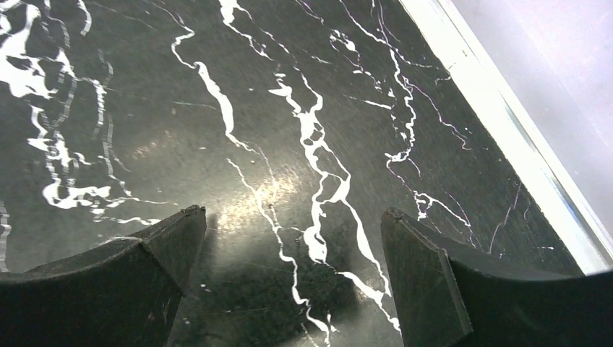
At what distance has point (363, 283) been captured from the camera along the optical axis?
17.9cm

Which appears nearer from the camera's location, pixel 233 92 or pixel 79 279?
pixel 79 279

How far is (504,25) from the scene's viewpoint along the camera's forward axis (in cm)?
22.8

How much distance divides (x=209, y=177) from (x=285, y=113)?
5.9 cm

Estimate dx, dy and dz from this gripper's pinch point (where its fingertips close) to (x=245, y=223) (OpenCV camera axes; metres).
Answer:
(-0.027, 0.009, 0.026)

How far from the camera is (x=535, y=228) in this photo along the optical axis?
20.4 cm

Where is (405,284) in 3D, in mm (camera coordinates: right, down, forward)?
(36, 39, 114)

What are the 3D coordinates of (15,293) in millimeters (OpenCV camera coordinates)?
(-49, 19, 52)

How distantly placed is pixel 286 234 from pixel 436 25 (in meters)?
0.183

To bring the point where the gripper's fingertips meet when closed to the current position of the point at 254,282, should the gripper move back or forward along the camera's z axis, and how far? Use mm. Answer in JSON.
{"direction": "forward", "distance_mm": 21}

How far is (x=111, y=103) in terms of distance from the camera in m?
0.177

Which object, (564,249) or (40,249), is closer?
(40,249)

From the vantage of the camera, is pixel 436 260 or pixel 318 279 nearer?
pixel 436 260

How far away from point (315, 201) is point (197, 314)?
8.7cm

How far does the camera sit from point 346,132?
0.196 m

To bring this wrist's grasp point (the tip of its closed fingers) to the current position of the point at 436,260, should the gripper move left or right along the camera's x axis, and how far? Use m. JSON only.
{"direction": "right", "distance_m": 0.044}

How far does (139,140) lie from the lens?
17.5cm

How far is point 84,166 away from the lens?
6.61 inches

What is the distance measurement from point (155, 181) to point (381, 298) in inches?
5.61

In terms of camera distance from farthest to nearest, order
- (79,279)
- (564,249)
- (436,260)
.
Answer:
(564,249) → (436,260) → (79,279)

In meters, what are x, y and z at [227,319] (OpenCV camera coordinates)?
(-0.042, 0.075, 0.164)

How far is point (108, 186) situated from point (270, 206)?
8.8 centimetres

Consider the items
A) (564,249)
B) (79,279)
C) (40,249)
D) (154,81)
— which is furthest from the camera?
(564,249)

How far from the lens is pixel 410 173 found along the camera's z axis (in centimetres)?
19.8

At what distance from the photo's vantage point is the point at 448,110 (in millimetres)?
211

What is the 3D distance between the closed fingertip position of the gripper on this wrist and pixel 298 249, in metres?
0.036

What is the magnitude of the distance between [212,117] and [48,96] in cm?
9.0
